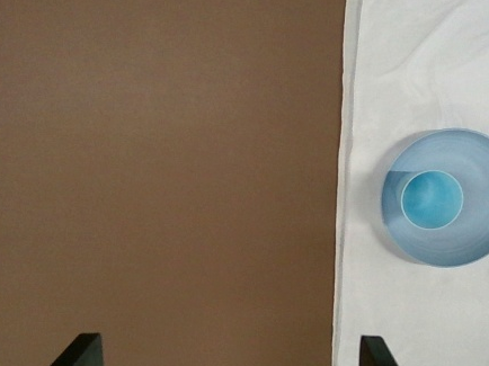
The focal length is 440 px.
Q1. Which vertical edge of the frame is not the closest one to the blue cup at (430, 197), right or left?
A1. Left.

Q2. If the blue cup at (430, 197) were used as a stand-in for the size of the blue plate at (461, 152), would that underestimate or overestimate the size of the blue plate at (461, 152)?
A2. Underestimate.

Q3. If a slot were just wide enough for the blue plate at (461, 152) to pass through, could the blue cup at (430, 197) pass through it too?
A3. Yes.

